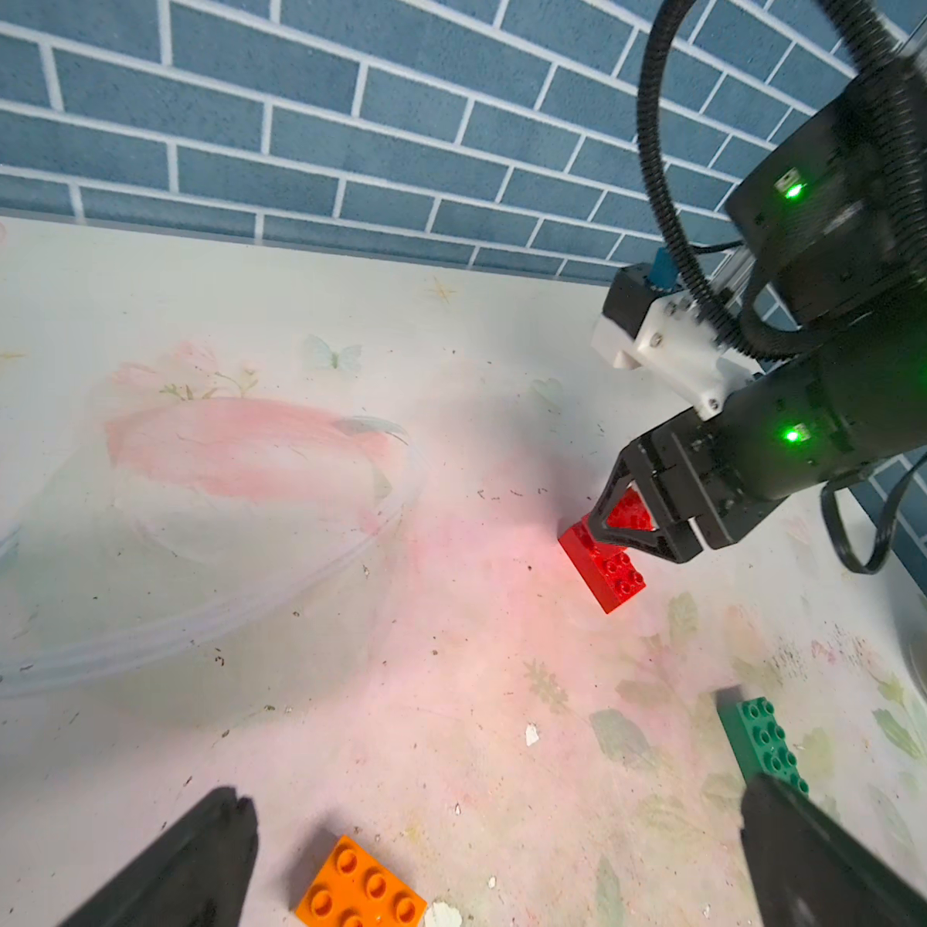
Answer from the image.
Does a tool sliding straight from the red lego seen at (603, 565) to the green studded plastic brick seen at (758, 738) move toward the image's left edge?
no

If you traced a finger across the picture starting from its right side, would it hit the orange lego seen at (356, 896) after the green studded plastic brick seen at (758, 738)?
yes

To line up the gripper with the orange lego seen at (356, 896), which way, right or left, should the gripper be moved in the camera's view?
left

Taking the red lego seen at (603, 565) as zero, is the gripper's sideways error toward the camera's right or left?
left

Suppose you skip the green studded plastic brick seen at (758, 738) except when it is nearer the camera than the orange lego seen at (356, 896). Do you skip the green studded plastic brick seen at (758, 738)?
yes

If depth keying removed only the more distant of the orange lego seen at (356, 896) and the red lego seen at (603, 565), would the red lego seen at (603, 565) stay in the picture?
no

